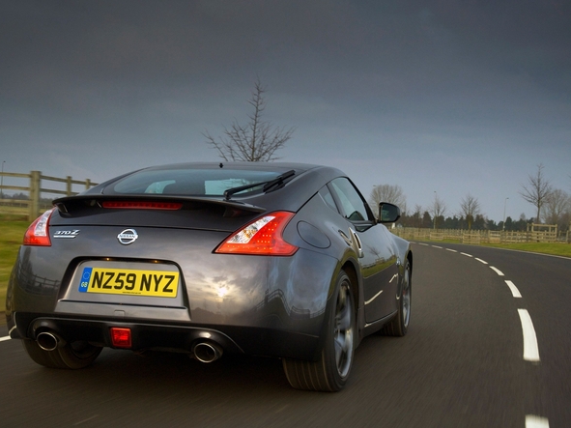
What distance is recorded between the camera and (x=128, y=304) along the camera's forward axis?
11.2 feet

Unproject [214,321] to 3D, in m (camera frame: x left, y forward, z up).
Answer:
(0.36, 3.36, -0.54)

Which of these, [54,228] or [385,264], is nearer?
[54,228]

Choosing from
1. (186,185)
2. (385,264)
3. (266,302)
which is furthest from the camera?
(385,264)

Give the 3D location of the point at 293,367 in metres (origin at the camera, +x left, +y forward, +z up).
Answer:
(-0.04, 3.78, -0.87)

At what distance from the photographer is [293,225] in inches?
143

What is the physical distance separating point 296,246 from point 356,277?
2.88 feet

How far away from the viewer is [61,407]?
3486 mm

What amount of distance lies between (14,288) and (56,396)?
25.6 inches

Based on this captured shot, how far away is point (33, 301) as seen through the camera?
3.55 metres

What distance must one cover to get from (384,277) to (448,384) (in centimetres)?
106

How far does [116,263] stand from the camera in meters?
3.49

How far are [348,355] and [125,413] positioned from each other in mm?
1465

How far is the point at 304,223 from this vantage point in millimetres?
3763

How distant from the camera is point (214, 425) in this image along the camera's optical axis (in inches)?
128

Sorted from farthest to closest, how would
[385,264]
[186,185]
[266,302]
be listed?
1. [385,264]
2. [186,185]
3. [266,302]

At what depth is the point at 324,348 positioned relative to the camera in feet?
12.0

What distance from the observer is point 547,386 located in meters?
4.40

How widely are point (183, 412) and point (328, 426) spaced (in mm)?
765

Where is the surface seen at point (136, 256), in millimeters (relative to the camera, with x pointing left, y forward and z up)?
(774, 3442, -221)

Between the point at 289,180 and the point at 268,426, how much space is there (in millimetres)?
1543

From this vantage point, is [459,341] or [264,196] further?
[459,341]

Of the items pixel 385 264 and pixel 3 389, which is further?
pixel 385 264
